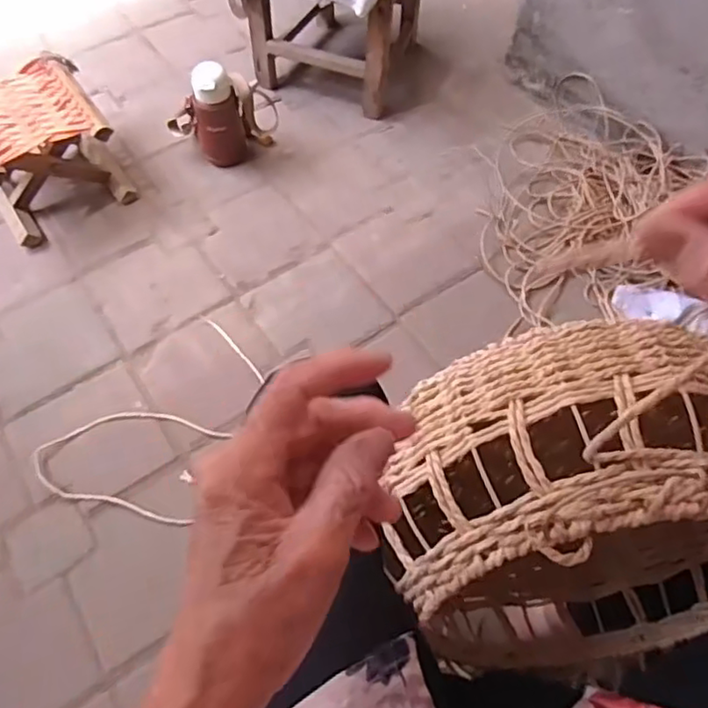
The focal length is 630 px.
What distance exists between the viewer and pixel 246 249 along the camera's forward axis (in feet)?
3.689

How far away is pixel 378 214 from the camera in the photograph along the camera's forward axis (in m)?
1.210

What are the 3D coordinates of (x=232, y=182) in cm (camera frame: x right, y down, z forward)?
(-24.8, -35.5, 124.6)

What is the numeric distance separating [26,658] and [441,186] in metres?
1.061

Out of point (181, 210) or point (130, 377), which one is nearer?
point (130, 377)

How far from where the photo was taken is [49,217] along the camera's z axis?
117.1 cm

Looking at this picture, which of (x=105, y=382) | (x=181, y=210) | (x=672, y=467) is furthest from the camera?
(x=181, y=210)

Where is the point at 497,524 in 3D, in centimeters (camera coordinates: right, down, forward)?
(7.9, 9.1, 36.0)

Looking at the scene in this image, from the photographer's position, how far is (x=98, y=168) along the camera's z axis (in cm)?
120.6

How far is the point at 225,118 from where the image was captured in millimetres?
1173

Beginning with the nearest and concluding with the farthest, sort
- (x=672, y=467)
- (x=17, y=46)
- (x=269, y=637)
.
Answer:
(x=269, y=637) → (x=672, y=467) → (x=17, y=46)

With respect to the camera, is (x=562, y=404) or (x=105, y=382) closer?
(x=562, y=404)

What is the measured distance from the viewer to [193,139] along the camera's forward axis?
1242 millimetres

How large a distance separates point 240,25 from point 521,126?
2.478ft

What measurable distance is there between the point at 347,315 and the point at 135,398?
1.211 feet

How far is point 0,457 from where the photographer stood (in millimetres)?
990

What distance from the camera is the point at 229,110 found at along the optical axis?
3.828 ft

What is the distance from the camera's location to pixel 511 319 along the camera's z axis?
111.6 centimetres

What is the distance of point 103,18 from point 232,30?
0.338m

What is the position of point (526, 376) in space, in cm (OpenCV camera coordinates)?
(10.1, 1.1, 37.6)

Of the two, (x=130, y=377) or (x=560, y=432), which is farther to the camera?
(x=130, y=377)

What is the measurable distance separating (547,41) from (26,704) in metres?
1.459

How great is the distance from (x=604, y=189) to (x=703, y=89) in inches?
9.67
